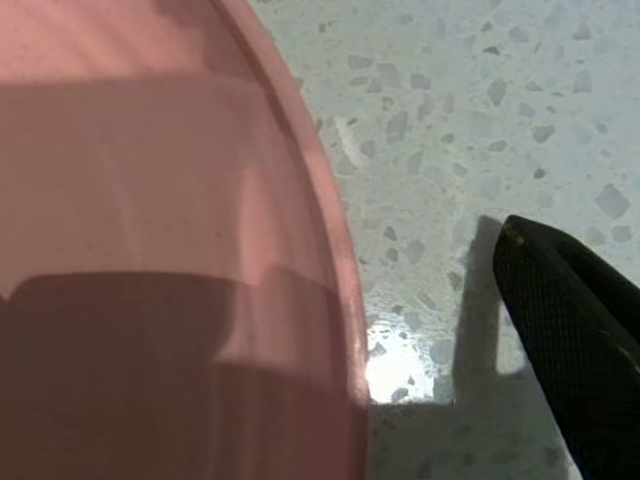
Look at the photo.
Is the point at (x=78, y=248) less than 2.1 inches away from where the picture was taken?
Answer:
Nope.
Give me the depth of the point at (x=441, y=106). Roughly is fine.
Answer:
6 inches.
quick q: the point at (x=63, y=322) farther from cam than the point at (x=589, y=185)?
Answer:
Nope.
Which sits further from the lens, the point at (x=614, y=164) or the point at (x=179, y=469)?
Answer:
The point at (x=614, y=164).
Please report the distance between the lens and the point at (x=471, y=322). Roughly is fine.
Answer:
6 inches.
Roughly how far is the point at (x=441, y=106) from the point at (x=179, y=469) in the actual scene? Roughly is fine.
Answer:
3 inches.
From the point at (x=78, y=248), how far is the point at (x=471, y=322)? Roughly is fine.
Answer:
3 inches.
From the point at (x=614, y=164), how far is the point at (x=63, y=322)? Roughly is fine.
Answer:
4 inches.
